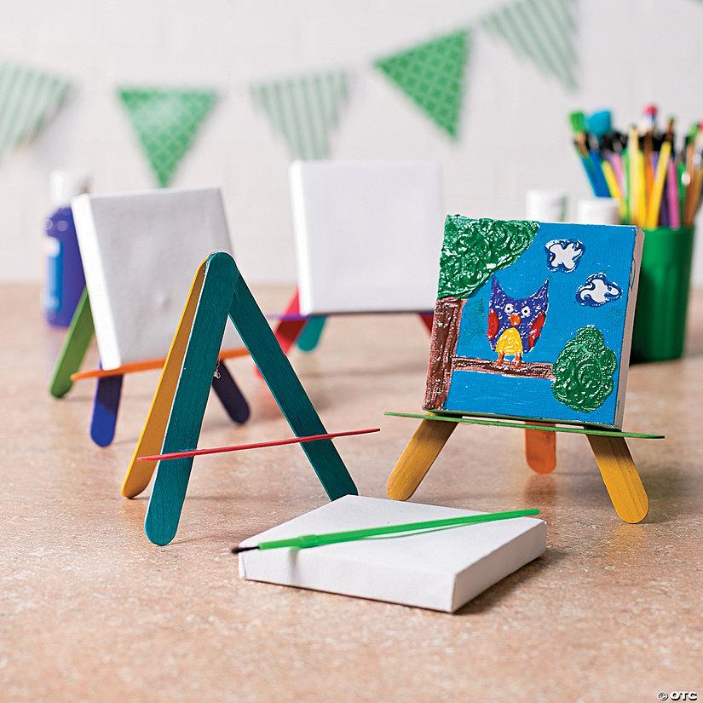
**Question:** The green cup of pencils located at <651, 208> and the green paintbrush located at <383, 529>: which one is nearer to the camera?
[1] the green paintbrush [2] the green cup of pencils
**Answer:** 1

**Question:** depth of the surface at <394, 54>
[1] 265.7 centimeters [2] 160.6 centimeters
**Answer:** 2

**Question:** In this image, is the popsicle stick easel located at <193, 394> over 100 centimeters away from the camera?
[1] No [2] Yes
**Answer:** 1

**Question:** What distance separates the popsicle stick easel located at <193, 394> from the canvas lying flat located at <395, 556>?
[1] 7.6 centimeters [2] 14.0 centimeters [3] 4.1 centimeters [4] 2.2 centimeters
**Answer:** 2

**Question:** distance from the surface at <394, 54> to the green paintbrush located at <383, 529>?
[1] 337.5 centimeters [2] 86.7 centimeters [3] 43.9 centimeters [4] 171.0 centimeters
**Answer:** 2

